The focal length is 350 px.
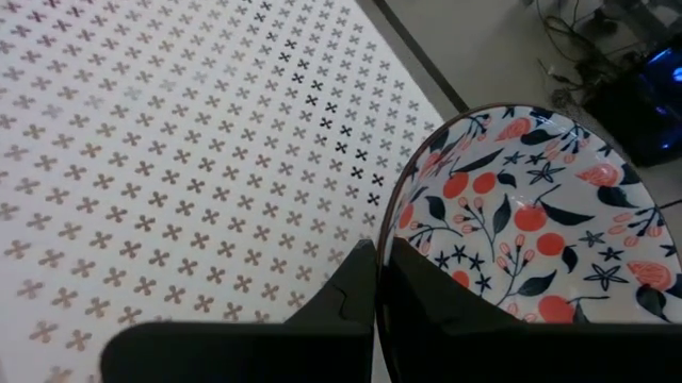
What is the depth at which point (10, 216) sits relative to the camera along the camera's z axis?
12.7cm

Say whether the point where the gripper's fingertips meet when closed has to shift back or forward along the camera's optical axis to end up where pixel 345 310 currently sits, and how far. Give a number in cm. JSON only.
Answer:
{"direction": "back", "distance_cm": 4.7}

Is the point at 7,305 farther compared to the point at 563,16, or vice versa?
the point at 563,16

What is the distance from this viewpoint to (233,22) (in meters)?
0.197

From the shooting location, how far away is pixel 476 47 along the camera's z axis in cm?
187.4

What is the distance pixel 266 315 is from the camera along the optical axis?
136mm

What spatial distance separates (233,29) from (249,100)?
51 mm

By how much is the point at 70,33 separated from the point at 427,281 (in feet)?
0.657

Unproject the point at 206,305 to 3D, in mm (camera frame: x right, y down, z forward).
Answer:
(-52, 43, 132)

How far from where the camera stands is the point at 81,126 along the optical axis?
0.149 m

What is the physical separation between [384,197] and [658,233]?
0.114 meters

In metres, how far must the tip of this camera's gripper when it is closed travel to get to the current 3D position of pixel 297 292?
0.050

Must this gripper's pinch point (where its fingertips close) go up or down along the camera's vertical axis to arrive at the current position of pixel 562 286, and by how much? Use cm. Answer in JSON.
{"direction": "down", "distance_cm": 2.3}

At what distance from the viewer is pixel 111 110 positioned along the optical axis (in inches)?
6.11

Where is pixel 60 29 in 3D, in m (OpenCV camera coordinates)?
(-0.136, -0.079, 0.165)

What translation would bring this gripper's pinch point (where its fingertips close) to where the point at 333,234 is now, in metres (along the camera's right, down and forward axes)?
(-0.015, 0.000, 0.049)

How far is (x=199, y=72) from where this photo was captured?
17.7 cm

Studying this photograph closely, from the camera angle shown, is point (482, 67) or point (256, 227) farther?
point (482, 67)

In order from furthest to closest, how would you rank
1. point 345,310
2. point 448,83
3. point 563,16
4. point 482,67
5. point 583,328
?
1. point 563,16
2. point 482,67
3. point 448,83
4. point 345,310
5. point 583,328

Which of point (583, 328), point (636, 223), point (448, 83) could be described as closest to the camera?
point (583, 328)

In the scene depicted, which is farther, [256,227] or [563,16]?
[563,16]

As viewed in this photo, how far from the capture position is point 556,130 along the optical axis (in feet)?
0.478

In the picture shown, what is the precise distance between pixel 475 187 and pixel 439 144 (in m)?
0.039

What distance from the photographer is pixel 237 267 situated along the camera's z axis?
0.141m

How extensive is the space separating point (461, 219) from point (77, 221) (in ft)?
0.518

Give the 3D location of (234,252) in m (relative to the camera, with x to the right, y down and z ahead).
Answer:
(-0.045, 0.024, 0.143)

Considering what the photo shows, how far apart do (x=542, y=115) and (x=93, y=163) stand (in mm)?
189
